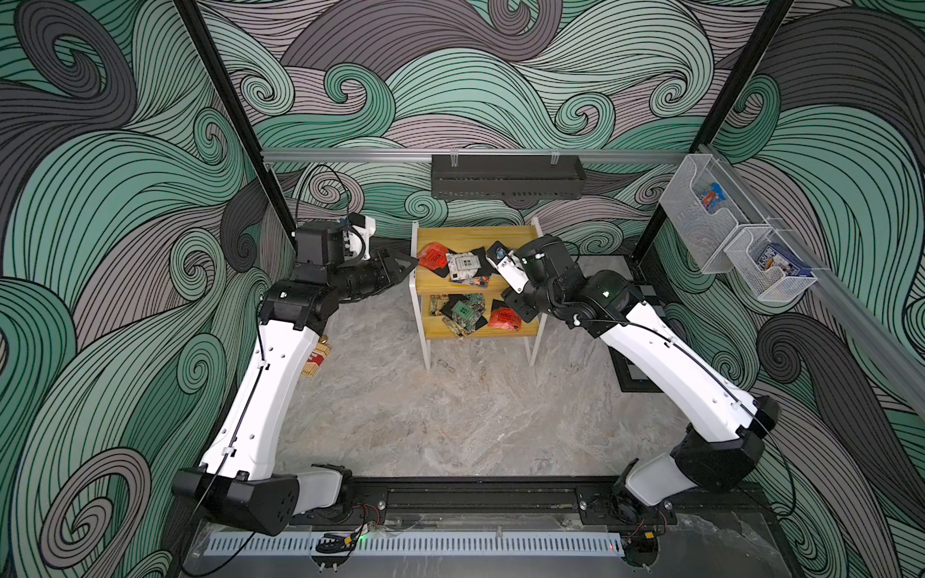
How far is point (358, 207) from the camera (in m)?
1.134
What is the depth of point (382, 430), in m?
0.858
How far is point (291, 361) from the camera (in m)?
0.434
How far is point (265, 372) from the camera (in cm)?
42.2
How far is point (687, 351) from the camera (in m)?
0.437
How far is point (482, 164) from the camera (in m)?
0.973
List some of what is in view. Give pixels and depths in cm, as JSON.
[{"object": "jasmine tea bag lower shelf", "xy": [463, 314], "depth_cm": 86.5}, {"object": "red blue item in bin", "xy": [709, 198], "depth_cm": 85.4}]
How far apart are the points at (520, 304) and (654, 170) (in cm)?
72.6
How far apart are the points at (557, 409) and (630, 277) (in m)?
0.568
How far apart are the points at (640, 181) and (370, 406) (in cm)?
101.0
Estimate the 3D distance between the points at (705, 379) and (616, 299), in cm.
13.6
